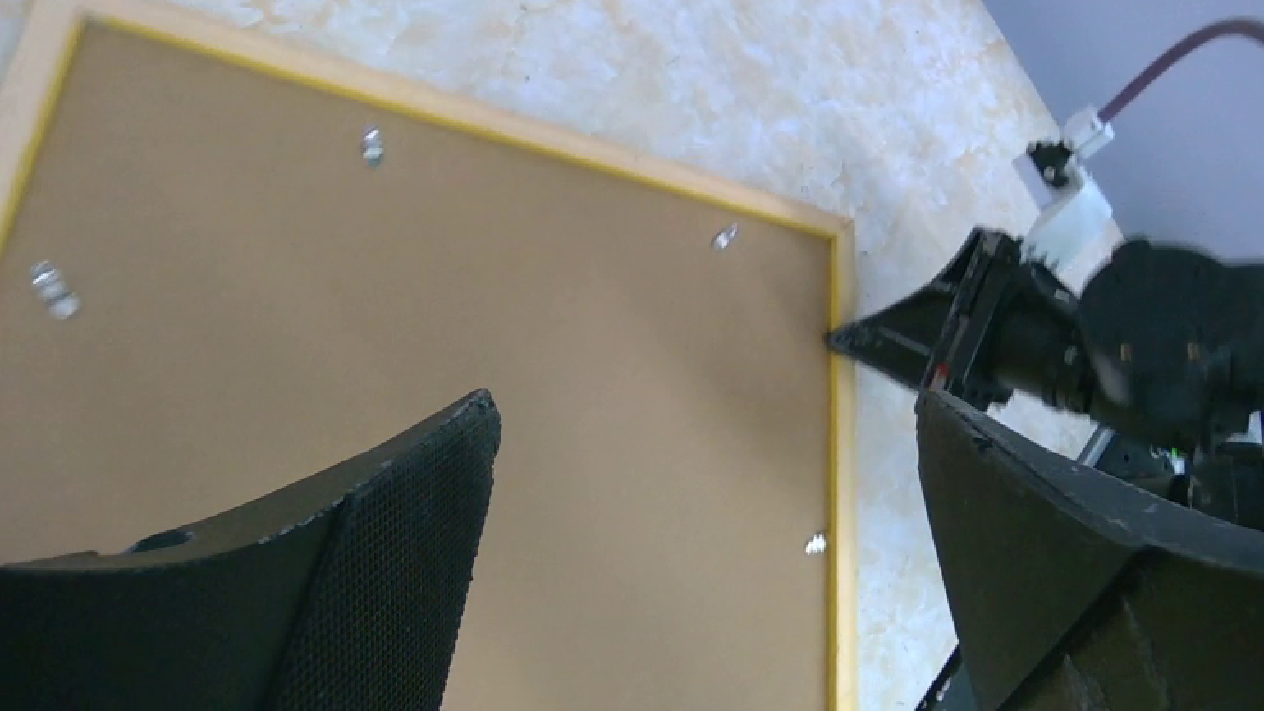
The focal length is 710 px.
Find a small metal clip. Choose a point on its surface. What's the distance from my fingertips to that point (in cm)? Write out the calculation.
Where the fingertips would meet: at (707, 409), depth: about 14.9 cm
Small metal clip: at (45, 276), depth: about 28.5 cm
Ahead = object depth - fingertip depth = 28.5 - 14.9 = 13.6 cm
Right of the fingertips: about -27.0 cm
Down from the fingertips: about -3.6 cm
Distance = sqrt(ahead^2 + right^2 + down^2) = sqrt(13.6^2 + (-27.0)^2 + (-3.6)^2) = 30.4 cm
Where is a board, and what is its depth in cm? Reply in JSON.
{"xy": [320, 284], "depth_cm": 33.3}
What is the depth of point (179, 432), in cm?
29.3
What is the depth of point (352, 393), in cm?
32.7
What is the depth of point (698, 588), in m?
0.388
